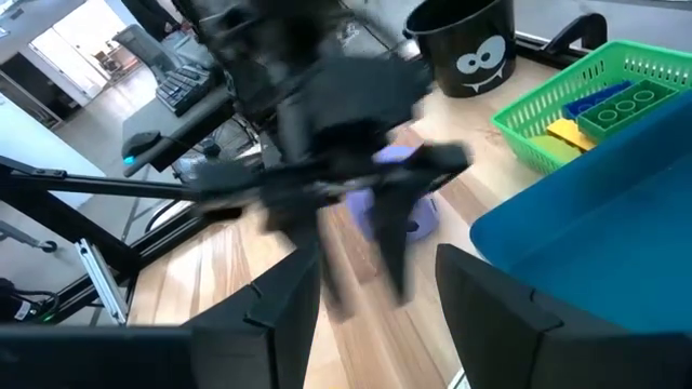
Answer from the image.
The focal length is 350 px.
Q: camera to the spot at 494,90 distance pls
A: Approx. 49.3 cm.
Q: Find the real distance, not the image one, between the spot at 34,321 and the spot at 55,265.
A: Approx. 330.8 cm.
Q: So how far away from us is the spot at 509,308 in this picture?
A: Approx. 6.6 cm.
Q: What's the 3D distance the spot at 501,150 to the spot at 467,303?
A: Approx. 37.0 cm.
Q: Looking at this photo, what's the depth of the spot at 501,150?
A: Approx. 41.1 cm.
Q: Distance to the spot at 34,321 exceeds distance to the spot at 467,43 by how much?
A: Approx. 19.8 cm.
